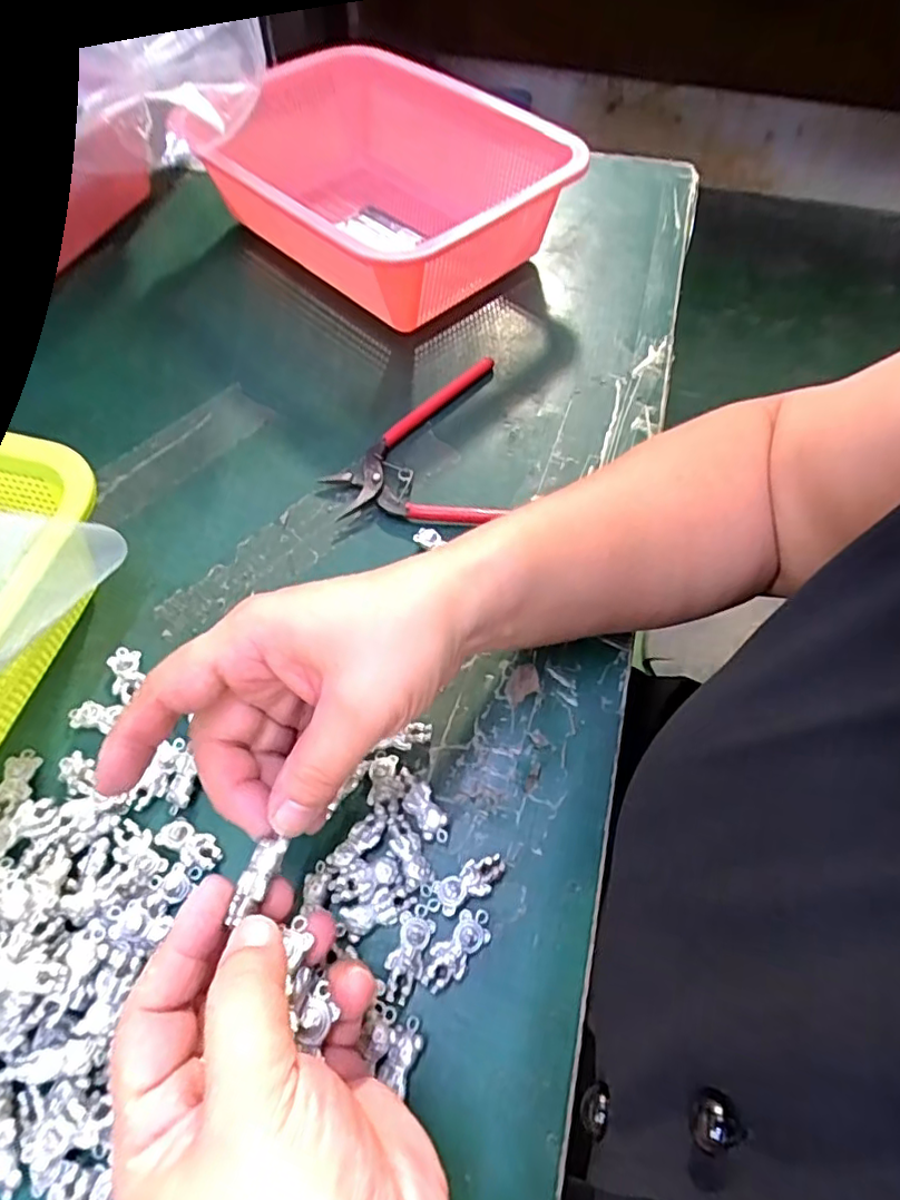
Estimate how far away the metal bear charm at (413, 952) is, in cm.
25.0
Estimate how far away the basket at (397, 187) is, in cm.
48.4
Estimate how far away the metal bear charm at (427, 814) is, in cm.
27.7
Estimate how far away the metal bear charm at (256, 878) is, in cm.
21.4
